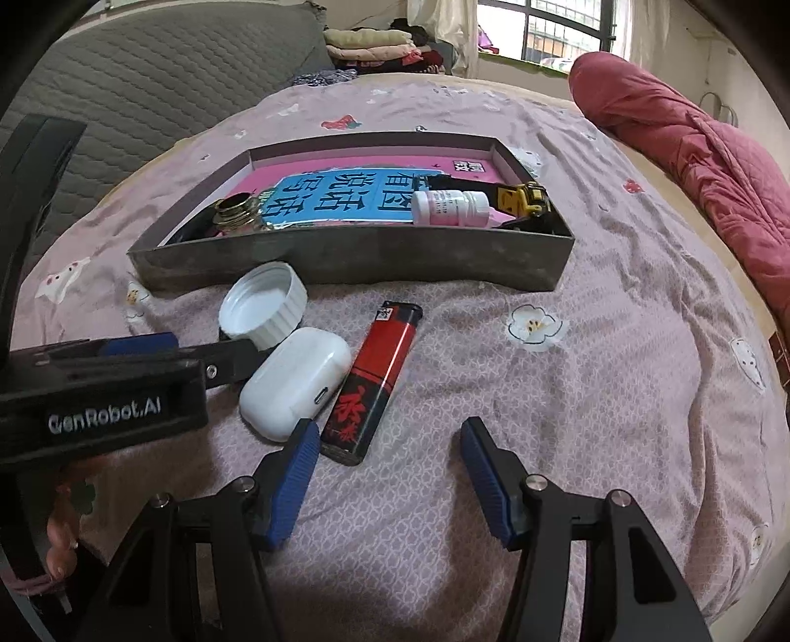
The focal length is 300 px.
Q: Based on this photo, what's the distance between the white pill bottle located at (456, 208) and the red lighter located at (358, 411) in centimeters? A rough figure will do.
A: 13
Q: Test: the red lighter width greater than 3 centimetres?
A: nope
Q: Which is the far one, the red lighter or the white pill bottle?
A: white pill bottle
